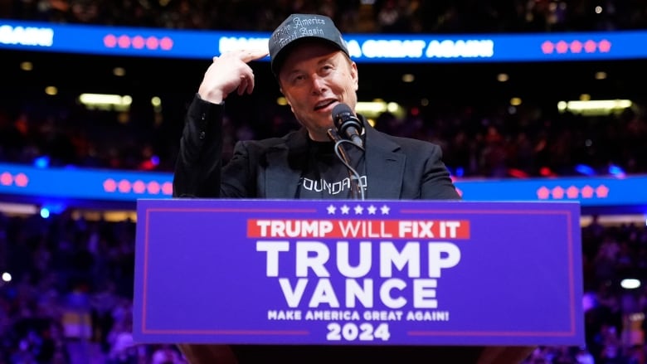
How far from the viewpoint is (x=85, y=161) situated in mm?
14547

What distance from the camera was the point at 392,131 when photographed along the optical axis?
1487 cm

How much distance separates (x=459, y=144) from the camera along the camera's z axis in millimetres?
14164

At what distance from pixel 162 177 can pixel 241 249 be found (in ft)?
41.2

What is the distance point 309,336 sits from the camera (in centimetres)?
165

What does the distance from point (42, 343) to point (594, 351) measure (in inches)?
215

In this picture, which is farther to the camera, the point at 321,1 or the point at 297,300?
the point at 321,1

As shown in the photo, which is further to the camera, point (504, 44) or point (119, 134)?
point (119, 134)

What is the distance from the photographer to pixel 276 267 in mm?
1683

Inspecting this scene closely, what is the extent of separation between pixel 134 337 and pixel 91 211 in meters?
16.1

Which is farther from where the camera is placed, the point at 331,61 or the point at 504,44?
the point at 504,44

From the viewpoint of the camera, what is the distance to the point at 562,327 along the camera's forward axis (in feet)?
5.47

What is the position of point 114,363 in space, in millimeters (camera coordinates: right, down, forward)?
(-2073, 1805, 9266)

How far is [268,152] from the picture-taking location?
7.44ft

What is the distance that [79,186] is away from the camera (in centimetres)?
1416

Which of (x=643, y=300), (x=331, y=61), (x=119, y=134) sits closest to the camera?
(x=331, y=61)

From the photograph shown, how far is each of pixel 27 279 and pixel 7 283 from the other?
0.94 feet

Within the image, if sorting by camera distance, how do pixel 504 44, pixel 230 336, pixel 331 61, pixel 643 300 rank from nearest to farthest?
pixel 230 336 → pixel 331 61 → pixel 643 300 → pixel 504 44

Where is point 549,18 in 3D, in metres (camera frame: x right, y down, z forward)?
(3.77, -2.73, 15.57)

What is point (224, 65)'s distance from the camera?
221 centimetres

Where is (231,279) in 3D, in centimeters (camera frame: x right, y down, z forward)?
(-17, 18, 169)

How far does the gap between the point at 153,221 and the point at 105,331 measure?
8428mm

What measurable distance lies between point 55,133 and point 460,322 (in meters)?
13.8
